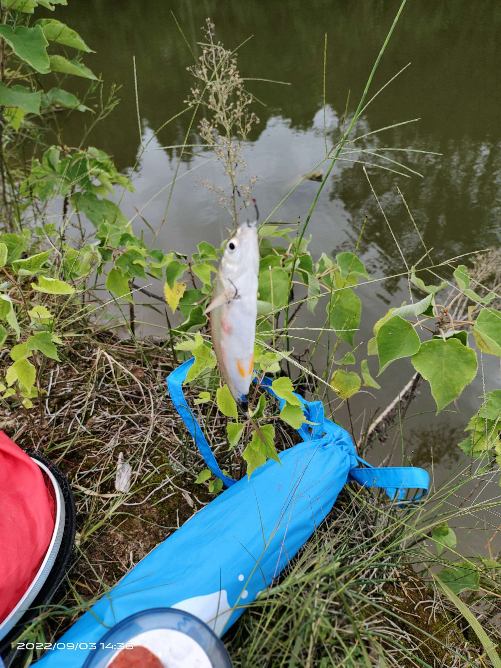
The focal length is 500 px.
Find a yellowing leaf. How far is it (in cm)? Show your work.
Pixel: (53, 286)
Opposite edges: (31, 283), (74, 290)
Span in the image = sqrt((74 - 31)^2 + (290 - 283)^2) = 44 px
Real span: about 5.0 cm
Depth = focal length * real span / span in the image = 500 * 5.0 / 44 = 56.8 cm
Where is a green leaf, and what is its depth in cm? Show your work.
Pixel: (445, 368)
Opposite edges: (437, 339), (453, 399)
Span in the image = sqrt((453 - 437)^2 + (399 - 339)^2) = 62 px
Real span: about 7.2 cm
Depth = focal length * real span / span in the image = 500 * 7.2 / 62 = 58.1 cm
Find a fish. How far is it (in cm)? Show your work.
Pixel: (236, 310)
Opposite edges: (236, 401), (241, 223)
Span in the image = sqrt((241 - 236)^2 + (401 - 223)^2) = 178 px
Real span: about 12.6 cm
Depth = focal length * real span / span in the image = 500 * 12.6 / 178 = 35.4 cm
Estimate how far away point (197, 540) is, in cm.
57.5
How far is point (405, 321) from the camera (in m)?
0.588
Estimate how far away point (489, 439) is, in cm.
65.9
